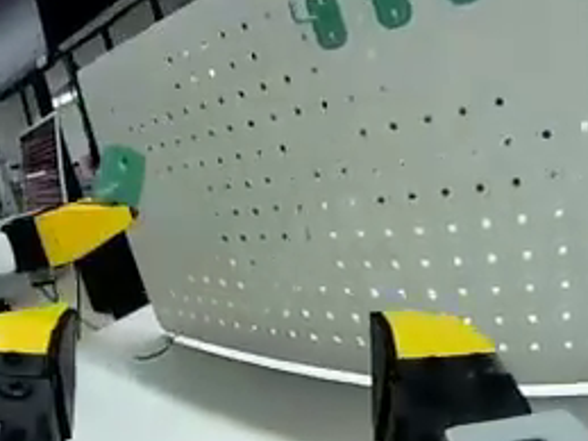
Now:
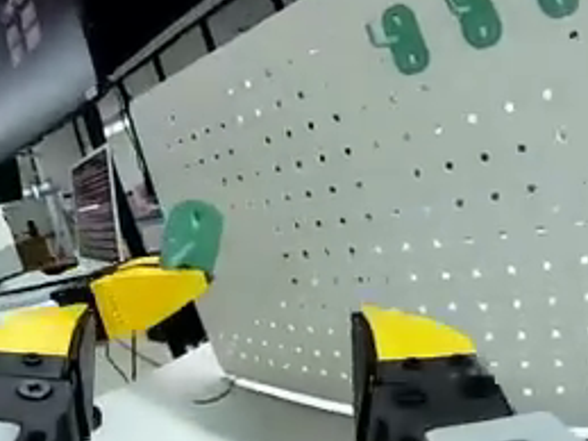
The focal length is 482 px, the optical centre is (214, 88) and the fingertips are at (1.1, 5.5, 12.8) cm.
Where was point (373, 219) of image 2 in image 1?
[295, 180]
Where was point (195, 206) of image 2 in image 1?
[124, 152]
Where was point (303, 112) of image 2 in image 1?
[234, 81]
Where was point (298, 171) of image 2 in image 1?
[229, 135]
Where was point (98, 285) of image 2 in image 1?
[42, 218]
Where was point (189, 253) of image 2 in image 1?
[115, 190]
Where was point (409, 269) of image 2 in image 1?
[329, 227]
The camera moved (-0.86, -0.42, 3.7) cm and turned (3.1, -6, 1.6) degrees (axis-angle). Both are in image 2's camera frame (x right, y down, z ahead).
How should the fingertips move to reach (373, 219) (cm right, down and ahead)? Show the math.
In image 1: (295, 180)
Lens distortion: too large to triangulate
Depth by eye ≈ 33.0 cm
Right of the camera ≈ 11.6 cm
Down from the camera ≈ 9.5 cm
From the fingertips = (right, down, depth) − fingertips = (11.6, 9.5, 33.0) − (1.1, 5.5, 12.8) = (10.5, 4.0, 20.2) cm
Between the fingers? no
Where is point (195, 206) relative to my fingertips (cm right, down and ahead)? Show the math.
In image 1: (124, 152)
Lens distortion: small
Without the rotation = (124, 152) rotated by (-3.1, 6, -1.6) degrees = (177, 179)
Shift in y = 179 − 206 = -27 px
Pixels from centre = 179 − 88 = 91 px
Depth = (focal length × move down − pixels from centre × move ahead) / shift = (482 × (-0.42) − 91 × 3.7) / (-27) = (-202.44 − 336.7) / (-27) = -539.14 / (-27) = 20.0 cm
Right of the camera = (x − centre x) × depth / focal length = (195 − 214) × 20.0 / 482 = -0.8 cm
Down from the camera = (y − centre y) × depth / focal length = (206 − 88) × 20.0 / 482 = 4.9 cm
From the fingertips = (right, down, depth) − fingertips = (-0.8, 4.9, 20.0) − (1.1, 5.5, 12.8) = (-1.9, -0.6, 7.2) cm
Between the fingers? no
